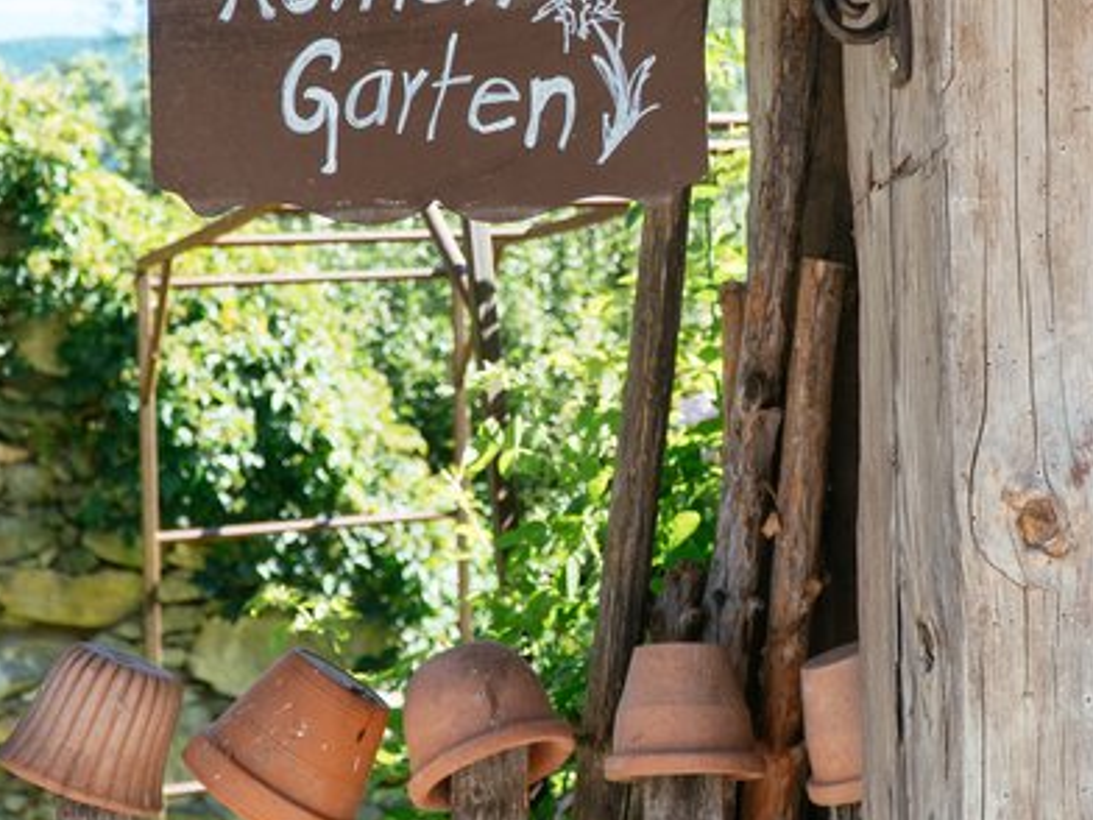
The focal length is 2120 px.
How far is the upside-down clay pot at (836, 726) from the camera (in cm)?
207.8
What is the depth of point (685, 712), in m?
2.135
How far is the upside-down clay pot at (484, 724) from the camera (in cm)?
213.3
